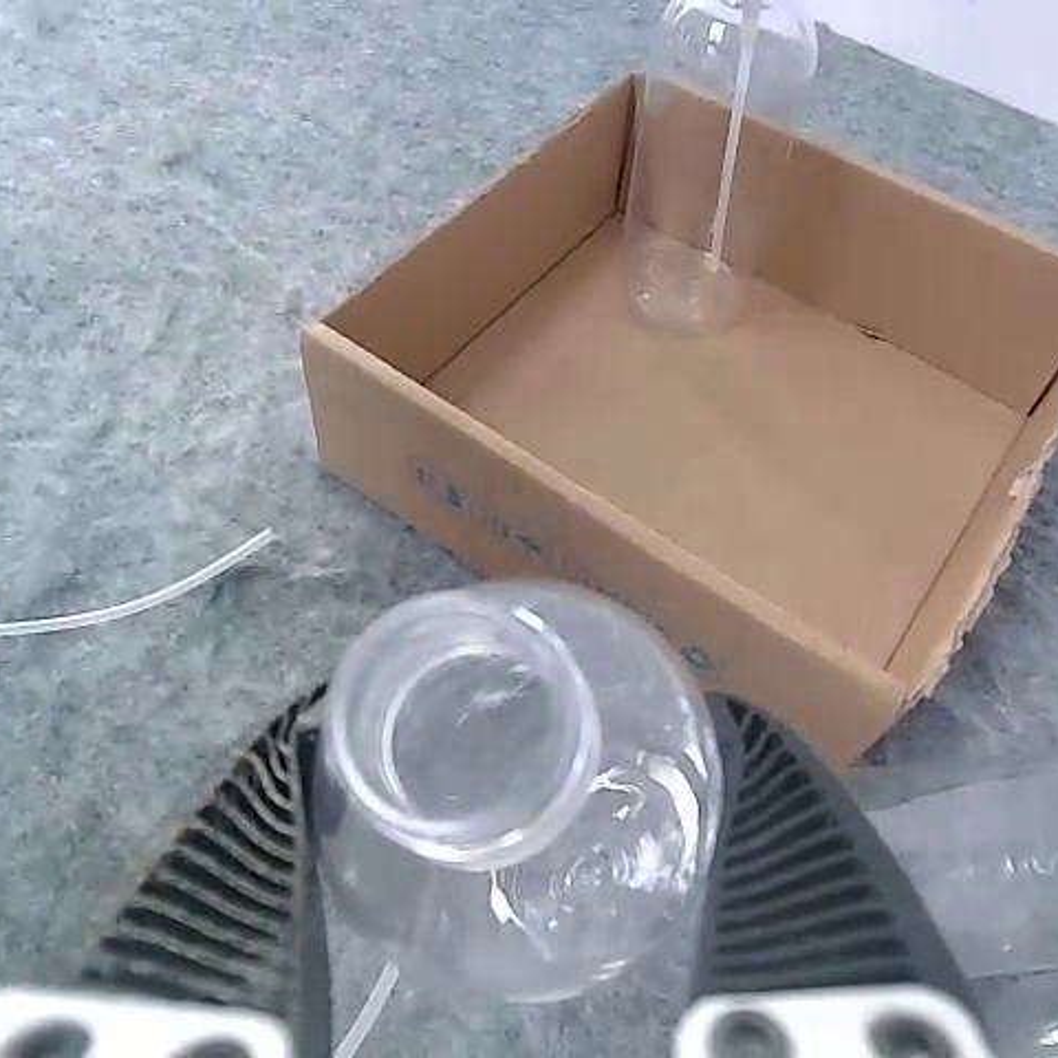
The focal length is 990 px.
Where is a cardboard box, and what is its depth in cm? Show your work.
Position in the image: (497, 497)
Edge pixels: (435, 231), (1012, 536)
Size in pixels = √((1012 − 435)² + (536 − 231)²) = 653 px
Actual size ≈ 16.2 cm
Depth = focal length × actual size ÷ size in pixels = 990 × 16.2 ÷ 653 = 24.6 cm
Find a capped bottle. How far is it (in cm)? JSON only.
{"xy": [717, 131], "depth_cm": 26.2}
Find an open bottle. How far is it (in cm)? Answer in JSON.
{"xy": [497, 836], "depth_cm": 10.3}
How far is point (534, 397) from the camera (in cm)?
29.4
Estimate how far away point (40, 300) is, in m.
0.31
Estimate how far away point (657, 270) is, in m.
0.31
